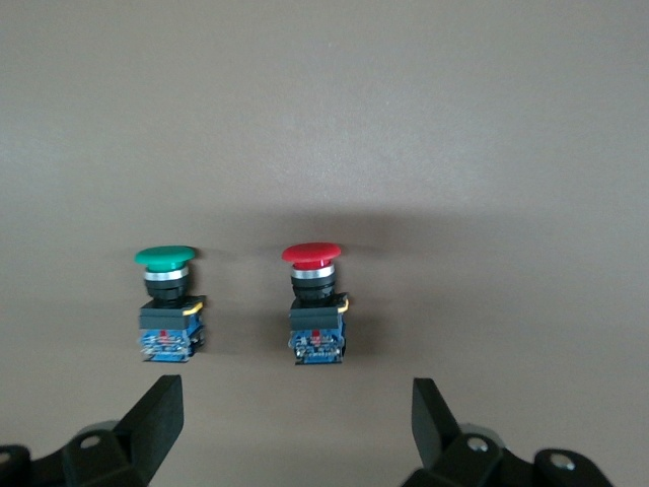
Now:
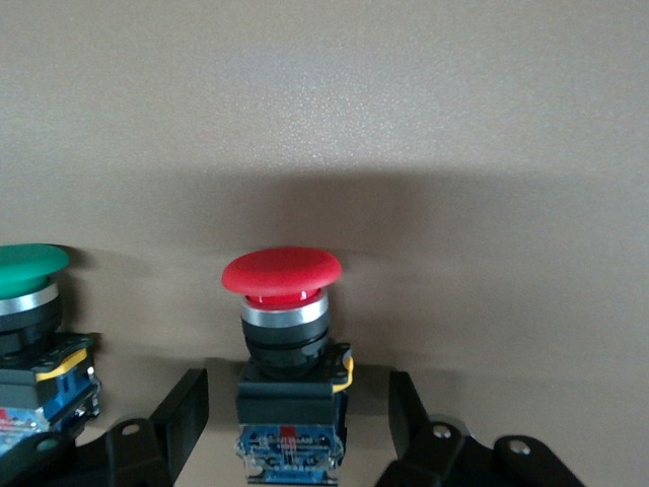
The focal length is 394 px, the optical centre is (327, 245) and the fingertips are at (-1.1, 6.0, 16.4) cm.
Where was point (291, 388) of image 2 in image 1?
[317, 311]
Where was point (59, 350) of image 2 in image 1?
[189, 302]
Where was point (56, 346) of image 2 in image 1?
[186, 300]
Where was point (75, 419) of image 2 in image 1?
[193, 343]
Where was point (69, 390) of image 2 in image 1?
[193, 324]
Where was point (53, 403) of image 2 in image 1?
[188, 329]
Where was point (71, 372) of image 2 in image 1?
[194, 315]
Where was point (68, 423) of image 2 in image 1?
[191, 344]
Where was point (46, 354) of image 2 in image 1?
[184, 303]
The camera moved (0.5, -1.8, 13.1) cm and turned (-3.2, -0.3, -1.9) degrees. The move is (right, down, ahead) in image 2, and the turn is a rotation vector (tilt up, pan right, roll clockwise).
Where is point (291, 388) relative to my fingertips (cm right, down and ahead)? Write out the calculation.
In image 1: (317, 311)
Lens distortion: small
Without the rotation = (317, 311) rotated by (3.2, 0.3, 1.9) degrees = (317, 288)
Disparity in y = 288 - 388 = -100 px
Pixels from centre = 288 - 245 = 43 px
Depth = (focal length × move down - pixels from centre × move ahead) / disparity = (394 × (-1.8) - 43 × 13.1) / (-100) = (-709.2 - 563.3) / (-100) = -1272.5 / (-100) = 12.7 cm
Right of the camera = (x - centre x) × depth / focal length = (291 - 327) × 12.7 / 394 = -1.2 cm
Down from the camera = (y - centre y) × depth / focal length = (388 - 245) × 12.7 / 394 = 4.6 cm
Offset = (right, down, depth) - fingertips = (-1.2, 4.6, 12.7) - (-1.1, 6.0, 16.4) = (-0.1, -1.4, -3.7) cm
Between the fingers? maybe
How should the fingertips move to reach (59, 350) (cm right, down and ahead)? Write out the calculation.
In image 1: (189, 302)
Lens distortion: small
Without the rotation = (189, 302) rotated by (3.2, 0.3, 1.9) degrees = (191, 275)
Disparity in x = 191 - 59 = 132 px
Pixels from centre = 191 - 327 = -136 px
Depth = (focal length × move right - pixels from centre × move ahead) / disparity = (394 × 0.5 - (-136) × 13.1) / 132 = (197 - (-1781.6)) / 132 = 1978.6 / 132 = 15.0 cm
Right of the camera = (x - centre x) × depth / focal length = (59 - 327) × 15.0 / 394 = -10.2 cm
Down from the camera = (y - centre y) × depth / focal length = (350 - 245) × 15.0 / 394 = 4.0 cm
Offset = (right, down, depth) - fingertips = (-10.2, 4.0, 15.0) - (-1.1, 6.0, 16.4) = (-9.1, -2.0, -1.4) cm
Between the fingers? no
